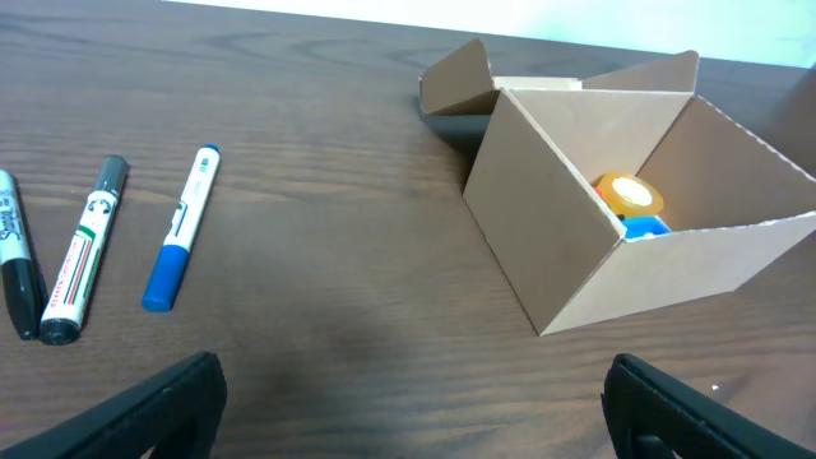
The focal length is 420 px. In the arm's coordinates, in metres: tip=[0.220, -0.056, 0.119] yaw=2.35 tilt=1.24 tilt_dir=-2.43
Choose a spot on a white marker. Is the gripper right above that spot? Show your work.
White marker: at (174, 254)
Going straight down, the gripper lands: below the picture
Gap right in the picture ≈ -0.117 m
Gap up in the picture ≈ 0.116 m
Picture right, in the arm's axes = (cos(yaw), sin(yaw)) = (cos(2.35), sin(2.35)) = (-0.703, 0.711)
Picture up, in the arm's axes = (-sin(yaw), cos(yaw)) = (-0.711, -0.703)
Move = gap right × picture right + gap up × picture up = -0.117 × (-0.703, 0.711) + 0.116 × (-0.711, -0.703) = (0.000, -0.165) m
Target = tip + move = (0.220, -0.056) + (0.000, -0.165) = (0.220, -0.221) m
Length of the move = √(0.000² + (-0.165)²) = 0.165 m
Lined up (within 0.02 m)? 0.165 ≥ 0.02, so no
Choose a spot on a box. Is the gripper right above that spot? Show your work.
Box: at (625, 120)
Going straight down, the gripper lands: below the picture
Gap right in the picture ≈ 0.194 m
Gap up in the picture ≈ 0.264 m
Picture right, in the arm's axes = (cos(yaw), sin(yaw)) = (cos(2.35), sin(2.35)) = (-0.703, 0.711)
Picture up, in the arm's axes = (-sin(yaw), cos(yaw)) = (-0.711, -0.703)
Move = gap right × picture right + gap up × picture up = 0.194 × (-0.703, 0.711) + 0.264 × (-0.711, -0.703) = (-0.324, -0.048) m
Target = tip + move = (0.220, -0.056) + (-0.324, -0.048) = (-0.104, -0.104) m
Length of the move = √((-0.324)² + (-0.048)²) = 0.328 m
Lined up (within 0.02 m)? 0.328 ≥ 0.02, so no
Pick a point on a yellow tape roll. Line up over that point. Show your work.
Yellow tape roll: at (630, 196)
Going straight down, the gripper lands: below the picture
Gap right in the picture ≈ 0.216 m
Gap up in the picture ≈ 0.230 m
Picture right, in the arm's axes = (cos(yaw), sin(yaw)) = (cos(2.35), sin(2.35)) = (-0.703, 0.711)
Picture up, in the arm's axes = (-sin(yaw), cos(yaw)) = (-0.711, -0.703)
Move = gap right × picture right + gap up × picture up = 0.216 × (-0.703, 0.711) + 0.230 × (-0.711, -0.703) = (-0.315, -0.008) m
Target = tip + move = (0.220, -0.056) + (-0.315, -0.008) = (-0.095, -0.064) m
Length of the move = √((-0.315)² + (-0.008)²) = 0.315 m
Already lined up (within 0.02 m)? 0.315 ≥ 0.02, so no
